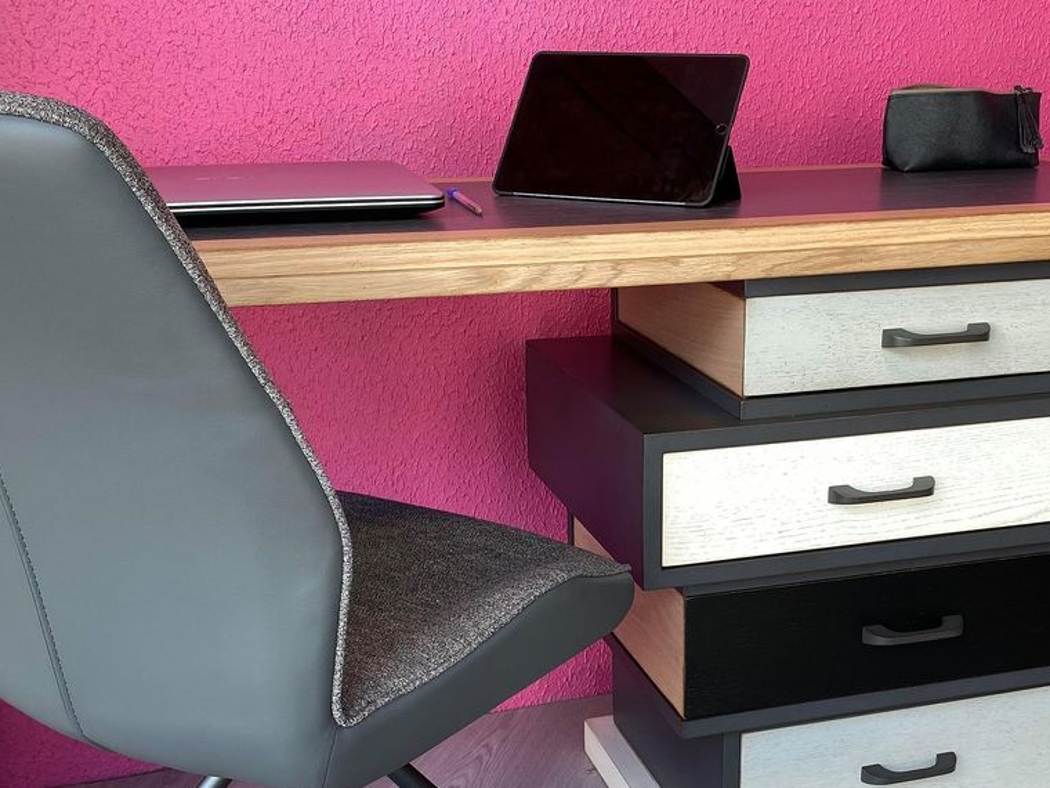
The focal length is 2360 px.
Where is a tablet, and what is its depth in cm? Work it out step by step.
Pixel: (622, 126)
Opposite edges: (506, 145), (737, 108)
Size in pixels = sqrt((737 - 506)^2 + (145 - 108)^2) = 234 px
Actual size: about 24.5 cm
Distance = focal length * actual size / size in pixels = 2360 * 24.5 / 234 = 247.1 cm
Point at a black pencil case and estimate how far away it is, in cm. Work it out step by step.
Pixel: (962, 127)
Opposite edges: (886, 127), (1038, 130)
Size in pixels = sqrt((1038 - 886)^2 + (130 - 127)^2) = 152 px
Actual size: about 16.9 cm
Distance = focal length * actual size / size in pixels = 2360 * 16.9 / 152 = 262.4 cm
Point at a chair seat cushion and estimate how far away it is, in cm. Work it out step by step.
Pixel: (434, 592)
Opposite edges: (346, 638), (590, 552)
Size in pixels = sqrt((590 - 346)^2 + (638 - 552)^2) = 259 px
Actual size: about 23.6 cm
Distance = focal length * actual size / size in pixels = 2360 * 23.6 / 259 = 215.0 cm
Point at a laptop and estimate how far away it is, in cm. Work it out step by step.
Pixel: (293, 190)
Opposite edges: (155, 185), (441, 194)
Size in pixels = sqrt((441 - 155)^2 + (194 - 185)^2) = 286 px
Actual size: about 27.7 cm
Distance = focal length * actual size / size in pixels = 2360 * 27.7 / 286 = 228.6 cm
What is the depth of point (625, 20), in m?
2.749
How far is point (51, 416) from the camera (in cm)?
187.6
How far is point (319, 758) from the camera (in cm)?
197.1
